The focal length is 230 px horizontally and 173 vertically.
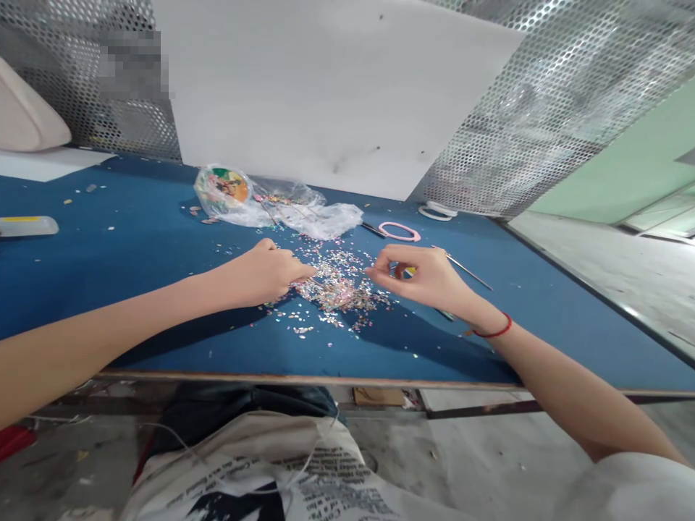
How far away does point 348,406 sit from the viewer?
0.939 m

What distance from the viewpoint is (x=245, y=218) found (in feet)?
1.280

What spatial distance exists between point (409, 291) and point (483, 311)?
0.254 feet

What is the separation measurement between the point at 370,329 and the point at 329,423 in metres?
0.256

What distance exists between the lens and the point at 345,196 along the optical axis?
63.1cm

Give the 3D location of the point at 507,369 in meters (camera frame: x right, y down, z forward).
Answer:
(0.181, 0.168, 0.305)

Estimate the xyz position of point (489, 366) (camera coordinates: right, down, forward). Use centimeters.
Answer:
(15.9, 16.2, 30.0)

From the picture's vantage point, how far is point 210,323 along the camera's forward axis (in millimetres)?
217

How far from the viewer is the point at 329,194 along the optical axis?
2.060 feet

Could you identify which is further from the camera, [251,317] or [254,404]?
[254,404]

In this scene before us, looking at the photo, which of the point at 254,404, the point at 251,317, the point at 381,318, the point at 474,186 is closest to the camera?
the point at 251,317

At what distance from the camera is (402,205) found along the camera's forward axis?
0.690 meters

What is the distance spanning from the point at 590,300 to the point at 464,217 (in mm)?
361

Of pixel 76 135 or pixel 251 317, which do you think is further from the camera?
pixel 76 135

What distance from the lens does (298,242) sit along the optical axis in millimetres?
387

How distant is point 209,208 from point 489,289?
0.516 m

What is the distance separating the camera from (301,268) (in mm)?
256

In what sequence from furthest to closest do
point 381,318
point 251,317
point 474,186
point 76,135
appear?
1. point 474,186
2. point 76,135
3. point 381,318
4. point 251,317

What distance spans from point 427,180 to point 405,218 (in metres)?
0.190

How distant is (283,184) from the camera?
21.46 inches

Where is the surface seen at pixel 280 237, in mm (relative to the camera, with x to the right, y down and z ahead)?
(-116, -53, 384)

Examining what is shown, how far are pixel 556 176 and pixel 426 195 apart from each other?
1.137 ft

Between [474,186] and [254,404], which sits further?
[474,186]
